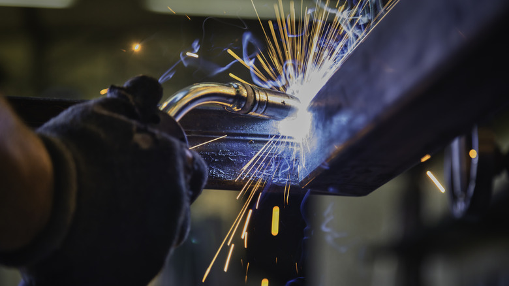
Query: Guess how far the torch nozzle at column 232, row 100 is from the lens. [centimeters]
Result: 52.7 centimeters
